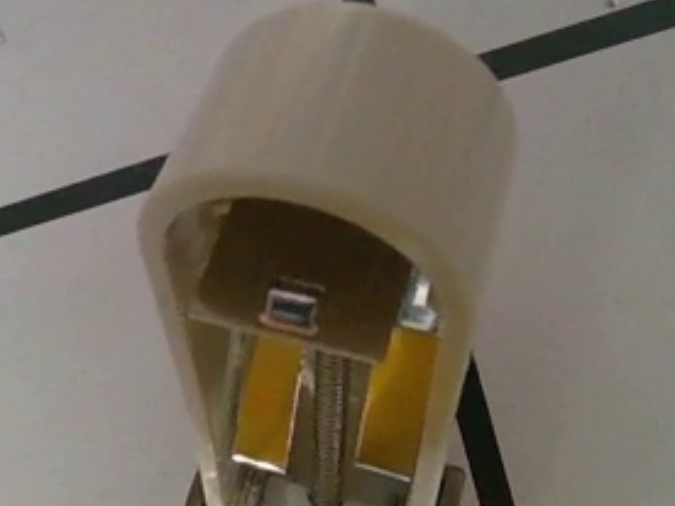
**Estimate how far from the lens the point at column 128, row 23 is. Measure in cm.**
roughly 13.0 cm

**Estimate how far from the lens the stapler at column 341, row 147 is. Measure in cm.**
roughly 5.5 cm

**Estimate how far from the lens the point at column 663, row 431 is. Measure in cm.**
roughly 11.7 cm

